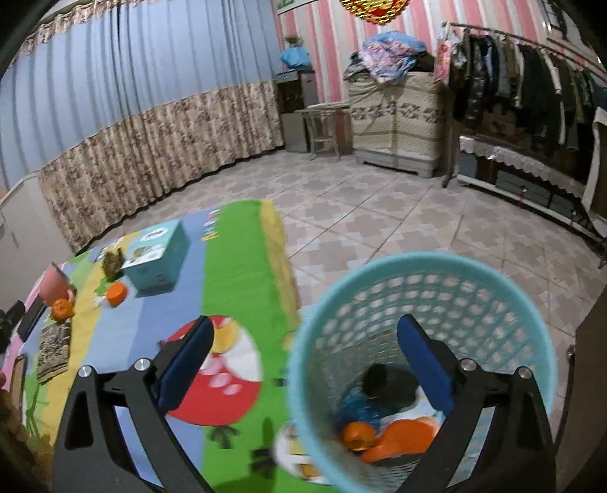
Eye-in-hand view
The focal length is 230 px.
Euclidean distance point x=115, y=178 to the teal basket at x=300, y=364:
2.40 m.
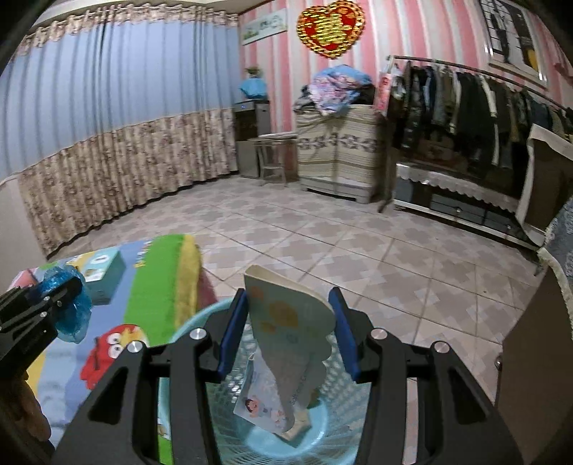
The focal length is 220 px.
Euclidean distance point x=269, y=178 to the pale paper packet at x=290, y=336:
2.65 m.
